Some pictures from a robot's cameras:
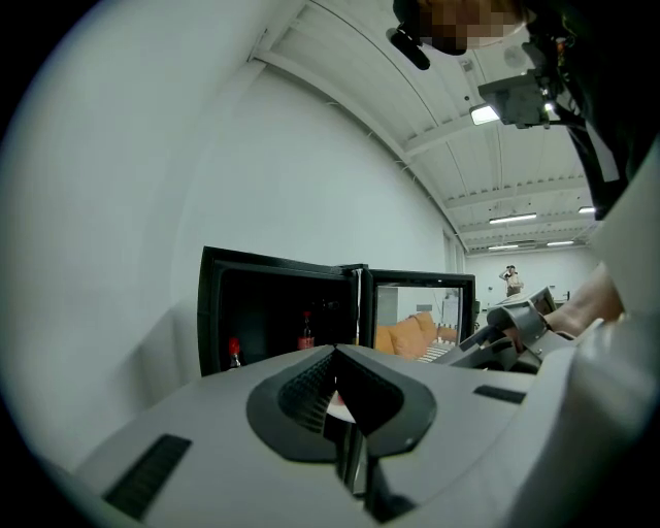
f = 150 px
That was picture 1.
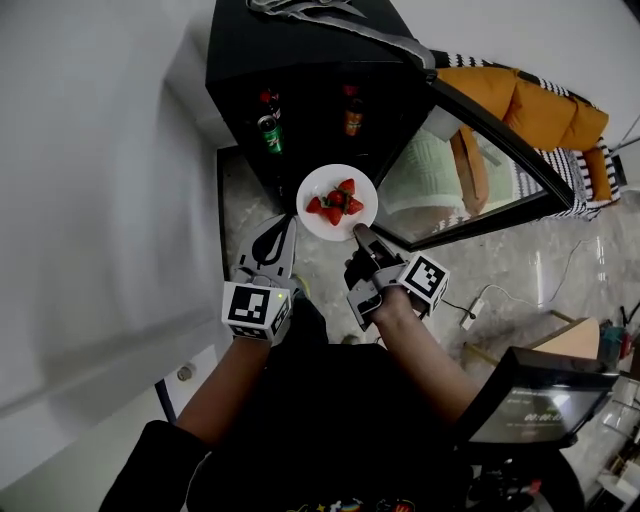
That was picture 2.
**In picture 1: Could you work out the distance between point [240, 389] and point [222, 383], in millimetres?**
~10 mm.

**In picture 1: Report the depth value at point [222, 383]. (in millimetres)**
~49 mm.

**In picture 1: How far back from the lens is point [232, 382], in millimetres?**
~51 mm.

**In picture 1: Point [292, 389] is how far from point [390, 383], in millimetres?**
~44 mm.

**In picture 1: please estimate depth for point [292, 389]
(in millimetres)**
~60 mm.

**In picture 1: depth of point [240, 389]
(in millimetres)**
~48 mm.

